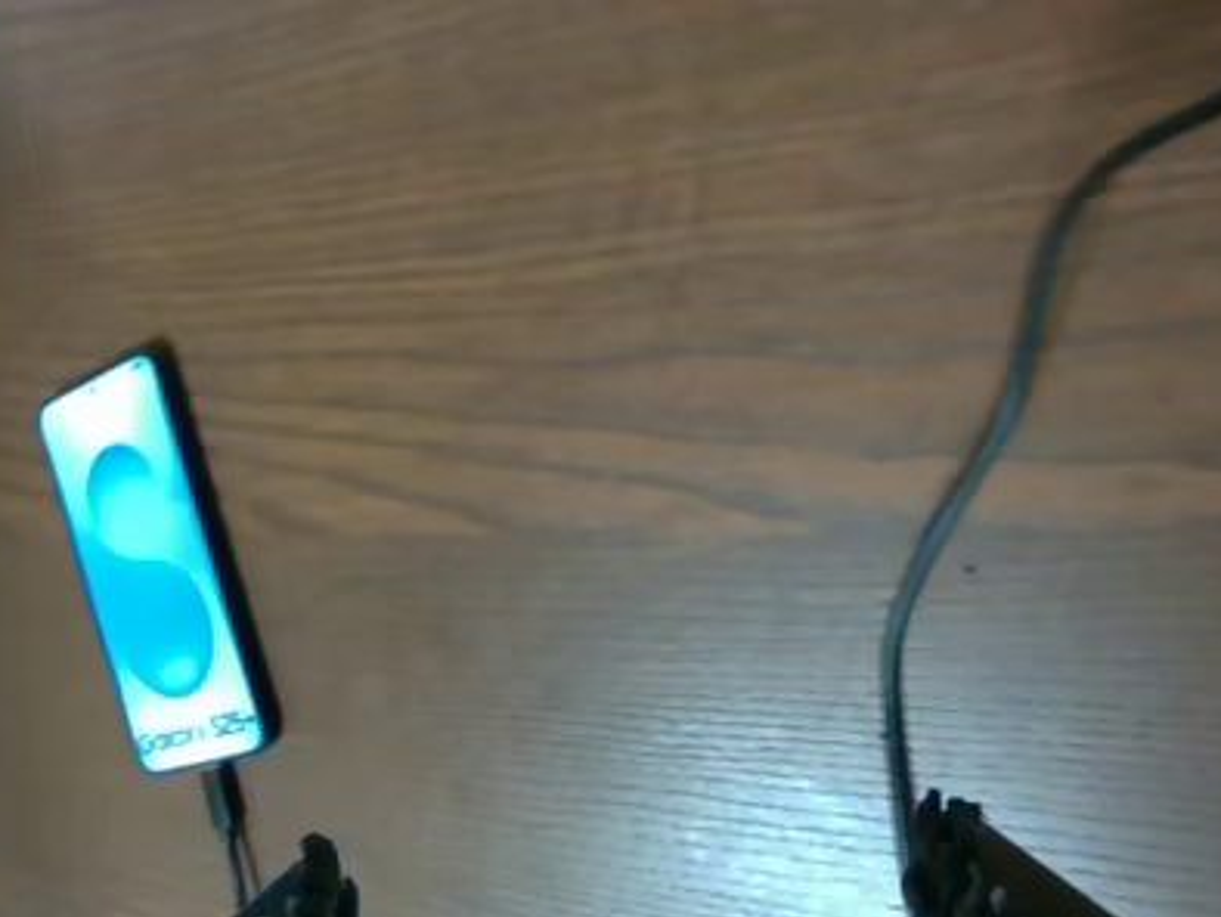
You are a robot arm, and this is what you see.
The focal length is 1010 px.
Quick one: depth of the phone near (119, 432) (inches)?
approximately 15.1 in

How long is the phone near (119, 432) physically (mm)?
approximately 155 mm

